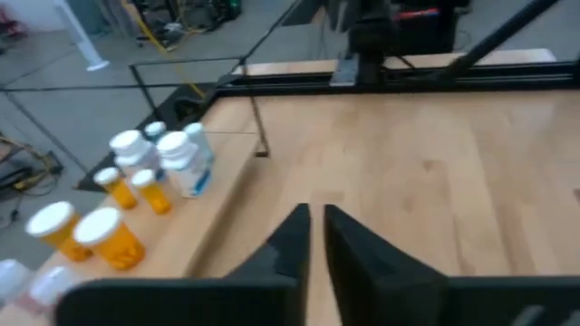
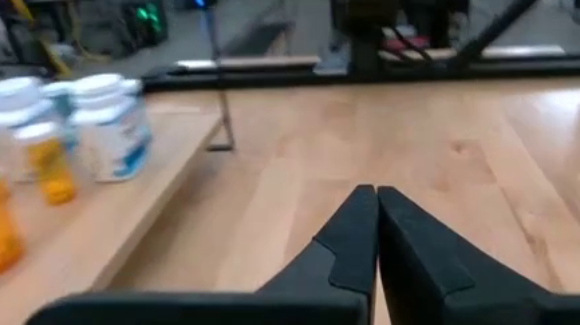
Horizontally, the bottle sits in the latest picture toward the left.
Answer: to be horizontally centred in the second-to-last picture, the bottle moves right.
